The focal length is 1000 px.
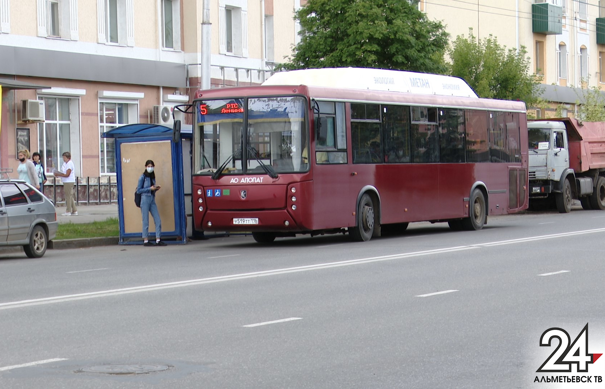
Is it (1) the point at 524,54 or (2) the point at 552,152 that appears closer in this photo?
(2) the point at 552,152

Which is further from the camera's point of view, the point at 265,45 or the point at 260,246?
the point at 265,45

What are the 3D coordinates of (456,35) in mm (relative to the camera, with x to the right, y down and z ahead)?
(8017, -8280, 52031)

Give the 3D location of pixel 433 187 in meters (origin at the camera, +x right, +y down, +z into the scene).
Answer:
(2.81, -0.16, 21.45)

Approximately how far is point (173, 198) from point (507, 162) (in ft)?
28.1

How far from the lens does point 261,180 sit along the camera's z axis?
58.7ft

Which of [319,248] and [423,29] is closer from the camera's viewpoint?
[319,248]

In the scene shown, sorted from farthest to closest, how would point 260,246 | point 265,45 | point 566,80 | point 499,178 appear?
point 566,80, point 265,45, point 499,178, point 260,246

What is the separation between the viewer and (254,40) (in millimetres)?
37406

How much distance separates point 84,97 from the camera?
102ft

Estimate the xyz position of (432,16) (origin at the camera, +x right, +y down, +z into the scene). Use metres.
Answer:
(6.76, -9.30, 51.94)

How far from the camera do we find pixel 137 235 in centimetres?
2089

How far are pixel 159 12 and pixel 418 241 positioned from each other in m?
17.7

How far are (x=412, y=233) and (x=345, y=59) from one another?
280 inches

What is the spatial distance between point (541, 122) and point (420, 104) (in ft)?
37.6

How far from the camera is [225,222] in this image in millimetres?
18219

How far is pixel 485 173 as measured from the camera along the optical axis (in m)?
23.5

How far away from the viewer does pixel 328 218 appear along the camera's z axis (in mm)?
18422

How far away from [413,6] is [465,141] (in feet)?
22.9

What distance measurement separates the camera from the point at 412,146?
2092 cm

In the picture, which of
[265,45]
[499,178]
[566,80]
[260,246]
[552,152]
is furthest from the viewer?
[566,80]

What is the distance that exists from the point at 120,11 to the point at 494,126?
565 inches

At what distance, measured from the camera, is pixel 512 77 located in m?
40.0
